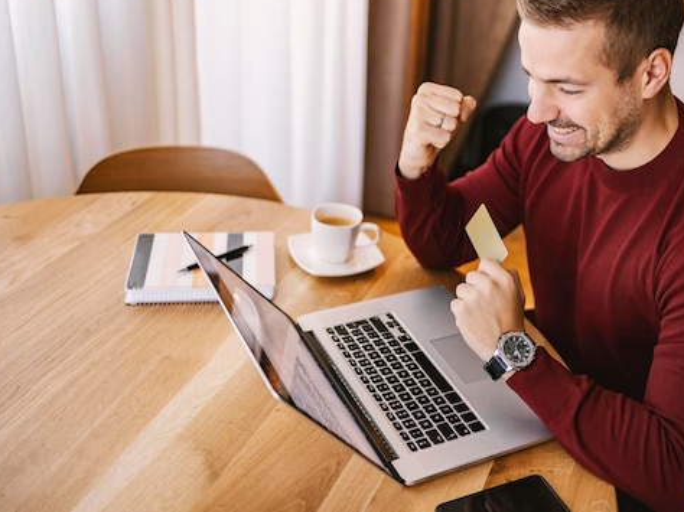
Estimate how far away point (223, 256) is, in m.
1.298
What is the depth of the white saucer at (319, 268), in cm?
132.6
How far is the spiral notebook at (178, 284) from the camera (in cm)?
124.8
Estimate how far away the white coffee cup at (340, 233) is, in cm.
130.6
